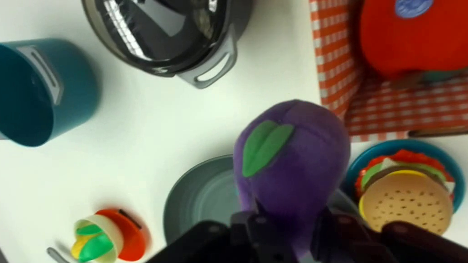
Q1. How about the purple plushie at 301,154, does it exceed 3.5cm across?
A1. yes

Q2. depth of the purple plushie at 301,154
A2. 12.9cm

